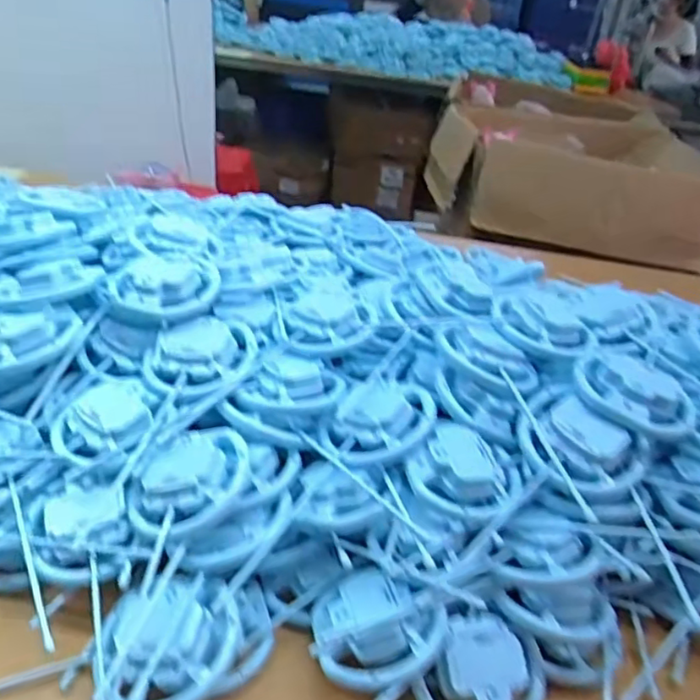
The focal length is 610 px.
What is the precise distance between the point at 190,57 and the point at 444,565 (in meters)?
2.128

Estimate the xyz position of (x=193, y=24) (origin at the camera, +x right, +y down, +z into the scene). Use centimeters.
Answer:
(-53.6, -111.1, 208.4)

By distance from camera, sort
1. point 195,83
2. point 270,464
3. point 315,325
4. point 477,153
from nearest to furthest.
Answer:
point 270,464
point 315,325
point 477,153
point 195,83

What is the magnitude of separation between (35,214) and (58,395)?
0.254m

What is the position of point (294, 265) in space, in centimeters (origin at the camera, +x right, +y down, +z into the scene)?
(-6.9, -10.6, 76.1)

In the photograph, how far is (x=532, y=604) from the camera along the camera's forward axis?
478 millimetres

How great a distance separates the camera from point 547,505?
0.521 metres

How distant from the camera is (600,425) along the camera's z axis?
516mm

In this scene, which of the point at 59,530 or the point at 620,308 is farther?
the point at 620,308

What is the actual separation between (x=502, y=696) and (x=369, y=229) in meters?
0.717

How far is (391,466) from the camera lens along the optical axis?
52.9cm

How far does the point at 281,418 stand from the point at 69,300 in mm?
251

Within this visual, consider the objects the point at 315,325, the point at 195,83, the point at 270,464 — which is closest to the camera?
the point at 270,464

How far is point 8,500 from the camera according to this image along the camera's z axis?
0.499 meters

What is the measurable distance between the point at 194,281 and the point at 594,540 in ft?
1.407

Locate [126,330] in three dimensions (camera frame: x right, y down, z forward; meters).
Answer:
(-0.226, -0.020, 0.615)

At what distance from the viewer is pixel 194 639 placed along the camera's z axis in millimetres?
425

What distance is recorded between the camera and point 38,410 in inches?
21.96

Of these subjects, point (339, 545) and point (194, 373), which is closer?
point (339, 545)

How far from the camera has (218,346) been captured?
56.2 cm

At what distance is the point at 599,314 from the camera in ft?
2.105

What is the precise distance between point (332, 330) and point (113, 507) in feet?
0.808

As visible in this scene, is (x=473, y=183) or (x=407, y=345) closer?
(x=407, y=345)
